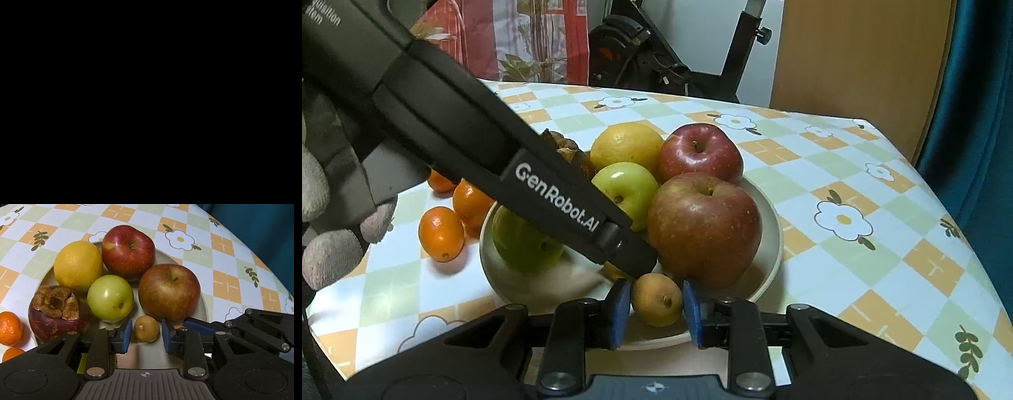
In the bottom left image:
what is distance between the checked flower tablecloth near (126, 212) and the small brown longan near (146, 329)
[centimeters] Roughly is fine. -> 24 centimeters.
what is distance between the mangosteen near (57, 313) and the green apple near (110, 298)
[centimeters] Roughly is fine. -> 5 centimeters.
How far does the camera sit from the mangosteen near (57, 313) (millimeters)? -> 117 millimeters.
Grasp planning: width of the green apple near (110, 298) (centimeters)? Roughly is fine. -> 5 centimeters.
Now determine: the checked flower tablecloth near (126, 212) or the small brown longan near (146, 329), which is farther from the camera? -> The checked flower tablecloth.
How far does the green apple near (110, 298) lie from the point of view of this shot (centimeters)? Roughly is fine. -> 15 centimeters.
